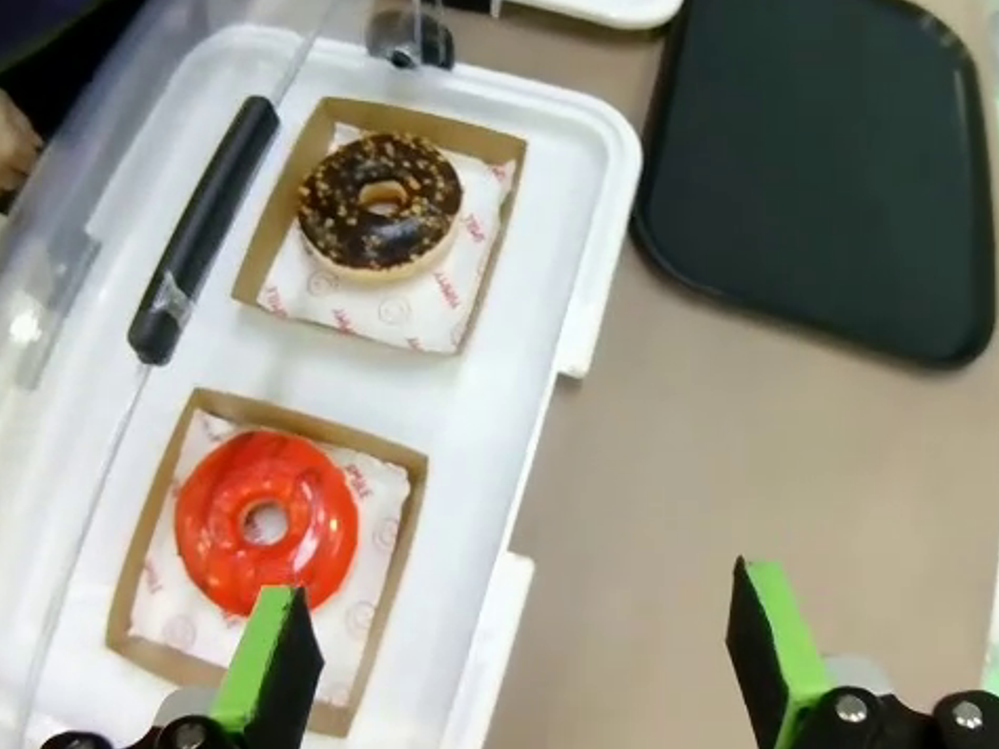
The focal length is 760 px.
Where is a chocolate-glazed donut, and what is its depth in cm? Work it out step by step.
Location: (381, 203)
Opposite edges: (299, 206), (459, 206)
Size in the image = 459 - 299 = 160 px
Physical size ≈ 8.9 cm
Depth = focal length * physical size / size in the image = 760 * 8.9 / 160 = 42.3 cm
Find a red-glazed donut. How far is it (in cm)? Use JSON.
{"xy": [259, 468], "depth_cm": 35.8}
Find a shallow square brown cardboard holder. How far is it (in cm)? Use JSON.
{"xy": [165, 661], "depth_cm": 34.3}
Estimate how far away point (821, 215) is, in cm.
45.6
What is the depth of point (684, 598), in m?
0.378
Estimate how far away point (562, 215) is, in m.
0.446
